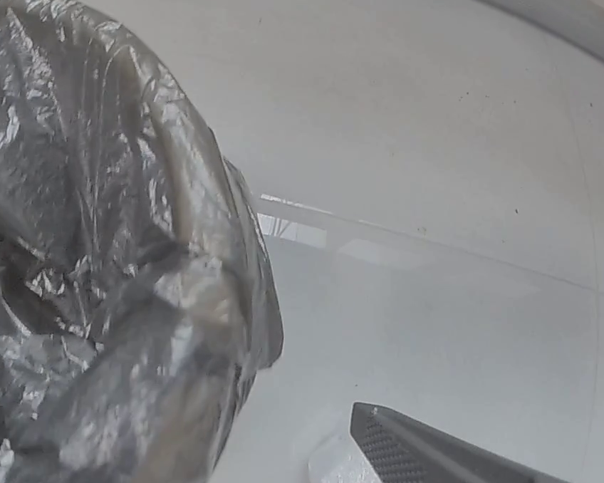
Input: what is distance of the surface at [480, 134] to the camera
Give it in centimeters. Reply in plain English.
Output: 45.4 centimetres or so.
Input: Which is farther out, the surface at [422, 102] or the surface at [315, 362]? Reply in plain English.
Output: The surface at [422, 102], I'd say.
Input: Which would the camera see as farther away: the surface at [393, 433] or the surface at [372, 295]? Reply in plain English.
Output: It would be the surface at [372, 295].
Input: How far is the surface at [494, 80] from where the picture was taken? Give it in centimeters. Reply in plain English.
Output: Depth: 49.6 centimetres.
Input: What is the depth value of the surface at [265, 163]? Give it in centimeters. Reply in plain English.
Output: Close to 36.9 centimetres.
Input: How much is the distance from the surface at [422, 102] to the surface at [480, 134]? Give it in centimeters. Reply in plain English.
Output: I get 8.3 centimetres.
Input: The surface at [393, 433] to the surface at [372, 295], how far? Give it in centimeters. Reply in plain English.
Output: ~27.7 centimetres
